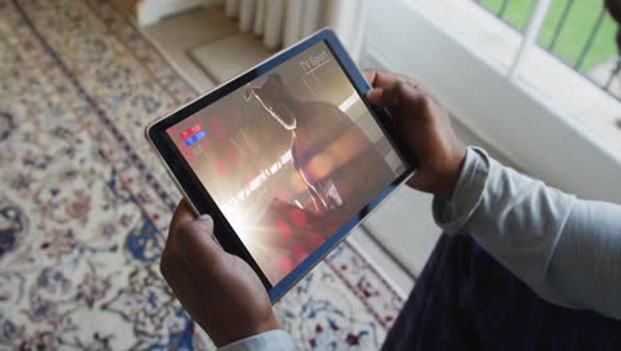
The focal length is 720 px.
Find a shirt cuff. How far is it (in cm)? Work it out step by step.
Location: (463, 193)
Edge pixels: (443, 230), (484, 150)
Size in pixels = √((484 - 443)² + (230 - 150)²) = 90 px
Actual size ≈ 9.5 cm
Distance = focal length · actual size / size in pixels = 720 · 9.5 / 90 = 76.0 cm
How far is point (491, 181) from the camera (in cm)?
76.2
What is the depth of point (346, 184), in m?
0.774
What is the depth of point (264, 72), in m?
0.737
